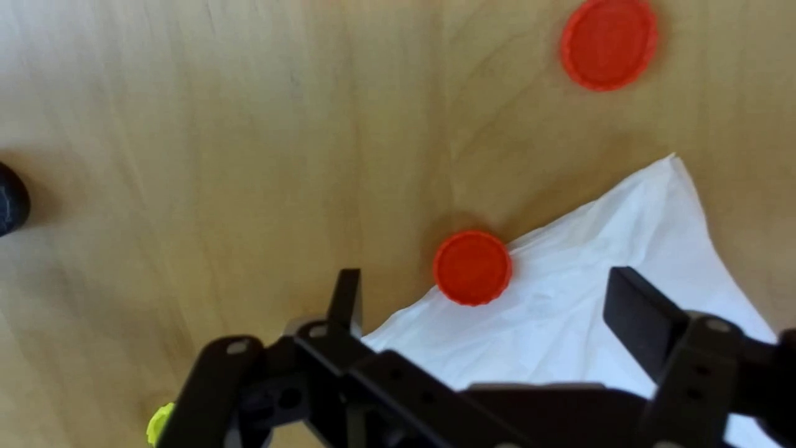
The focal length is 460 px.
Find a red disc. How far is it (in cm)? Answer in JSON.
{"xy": [473, 267], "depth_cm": 18.7}
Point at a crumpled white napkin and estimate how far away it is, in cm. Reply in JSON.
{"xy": [560, 329], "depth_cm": 20.6}
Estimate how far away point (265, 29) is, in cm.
15.7
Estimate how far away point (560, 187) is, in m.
0.18
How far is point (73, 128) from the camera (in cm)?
16.6
